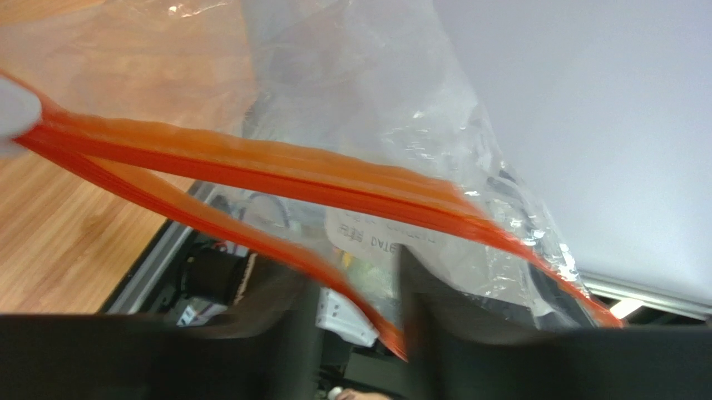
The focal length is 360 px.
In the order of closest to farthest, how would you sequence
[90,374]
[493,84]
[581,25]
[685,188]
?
1. [90,374]
2. [581,25]
3. [493,84]
4. [685,188]

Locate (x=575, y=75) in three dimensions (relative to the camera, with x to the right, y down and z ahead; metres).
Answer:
(0.282, -0.169, 0.470)

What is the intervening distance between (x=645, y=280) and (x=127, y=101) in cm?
92.5

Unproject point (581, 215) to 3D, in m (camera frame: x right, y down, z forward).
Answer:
(0.399, 0.022, 0.651)

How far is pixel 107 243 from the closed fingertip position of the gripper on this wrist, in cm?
27.6

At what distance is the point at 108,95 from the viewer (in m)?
0.277

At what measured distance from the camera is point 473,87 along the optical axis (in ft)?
1.710

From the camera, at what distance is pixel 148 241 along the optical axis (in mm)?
367

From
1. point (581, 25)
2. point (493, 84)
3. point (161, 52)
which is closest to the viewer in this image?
point (161, 52)

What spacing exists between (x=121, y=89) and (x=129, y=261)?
6.44 inches

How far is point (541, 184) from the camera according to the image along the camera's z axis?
0.622 meters

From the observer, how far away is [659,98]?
1.520 ft

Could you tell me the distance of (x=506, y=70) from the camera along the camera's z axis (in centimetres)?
48.8

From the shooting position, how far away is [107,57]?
273 mm

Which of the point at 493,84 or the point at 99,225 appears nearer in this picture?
the point at 99,225

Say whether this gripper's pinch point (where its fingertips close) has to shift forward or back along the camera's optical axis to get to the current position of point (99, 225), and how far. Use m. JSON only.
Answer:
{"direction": "forward", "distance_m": 0.151}

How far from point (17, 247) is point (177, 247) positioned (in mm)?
180

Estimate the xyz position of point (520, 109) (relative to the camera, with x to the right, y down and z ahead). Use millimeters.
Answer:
(235, -139, 528)

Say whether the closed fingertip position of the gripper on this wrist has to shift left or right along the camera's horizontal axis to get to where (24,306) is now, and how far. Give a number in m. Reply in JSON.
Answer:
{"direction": "left", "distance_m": 0.236}

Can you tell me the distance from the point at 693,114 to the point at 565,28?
21.4cm

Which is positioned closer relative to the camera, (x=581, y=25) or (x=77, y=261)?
(x=77, y=261)

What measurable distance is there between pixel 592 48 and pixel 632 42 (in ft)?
0.134

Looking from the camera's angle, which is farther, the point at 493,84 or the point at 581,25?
the point at 493,84

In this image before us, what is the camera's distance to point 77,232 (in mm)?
281

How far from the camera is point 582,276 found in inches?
30.11

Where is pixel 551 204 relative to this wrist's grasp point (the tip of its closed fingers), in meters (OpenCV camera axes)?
(0.345, -0.017, 0.500)

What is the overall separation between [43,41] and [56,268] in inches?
6.30
